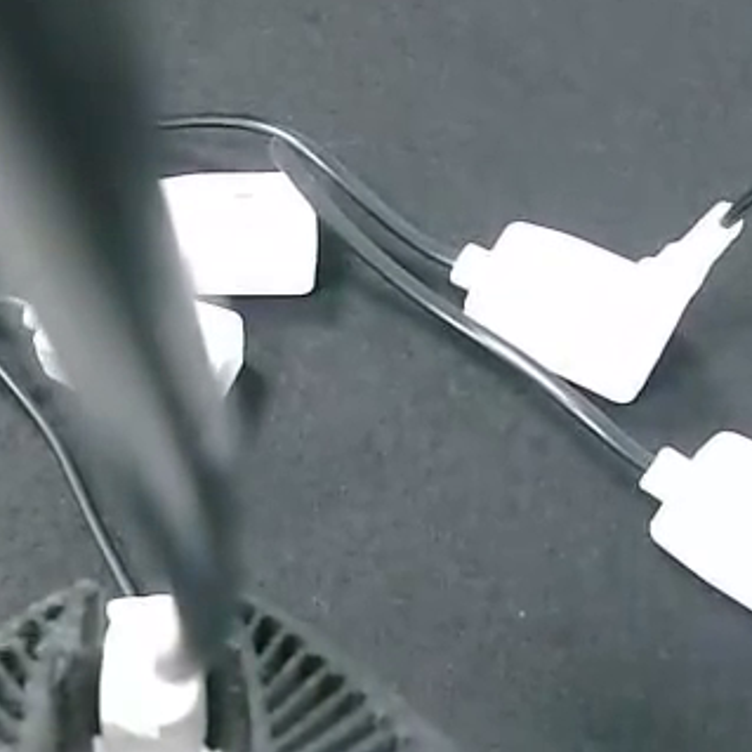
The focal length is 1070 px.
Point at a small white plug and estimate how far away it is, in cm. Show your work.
Location: (147, 724)
Edge pixels: (100, 703), (206, 703)
Size in pixels = 206 - 100 = 106 px
Real size ≈ 1.2 cm
Distance from the camera = focal length × real size / size in pixels = 1070 × 1.2 / 106 = 12.1 cm
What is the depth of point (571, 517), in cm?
25.6
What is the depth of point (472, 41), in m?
0.321
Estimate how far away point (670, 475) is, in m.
0.241
